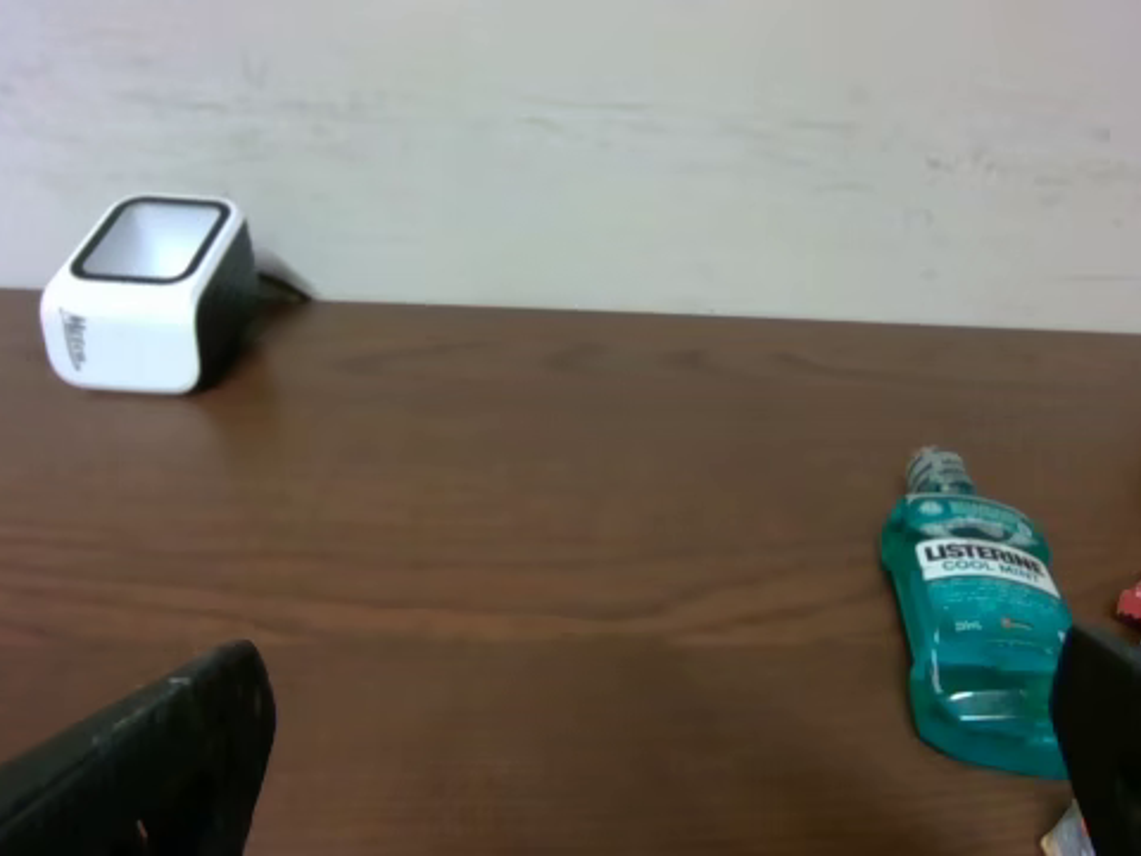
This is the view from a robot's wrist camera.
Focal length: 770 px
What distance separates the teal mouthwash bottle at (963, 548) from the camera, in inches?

Roughly 13.3 in from the viewpoint.

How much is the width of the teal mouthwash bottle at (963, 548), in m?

Close to 0.065 m.

